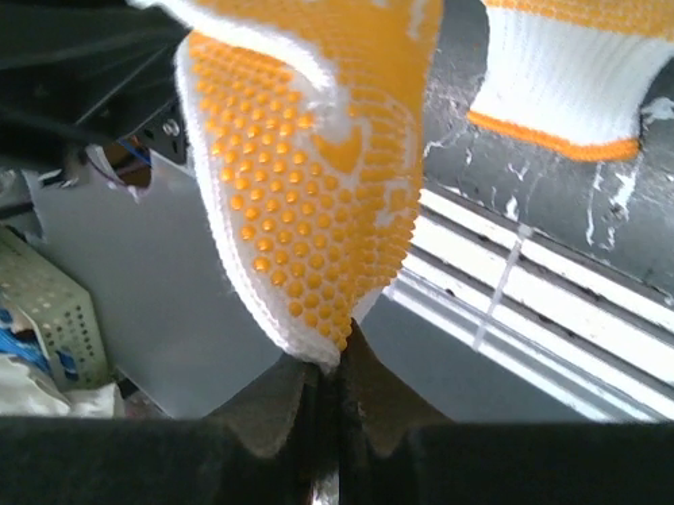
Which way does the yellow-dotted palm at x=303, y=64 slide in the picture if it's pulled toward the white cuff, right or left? right
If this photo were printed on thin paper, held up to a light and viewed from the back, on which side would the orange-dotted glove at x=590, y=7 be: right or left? left
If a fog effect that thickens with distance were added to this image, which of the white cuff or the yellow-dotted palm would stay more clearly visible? the yellow-dotted palm
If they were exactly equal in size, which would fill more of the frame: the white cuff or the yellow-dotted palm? the yellow-dotted palm
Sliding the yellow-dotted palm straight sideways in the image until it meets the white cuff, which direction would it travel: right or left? right
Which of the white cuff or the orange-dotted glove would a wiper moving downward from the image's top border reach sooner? the orange-dotted glove
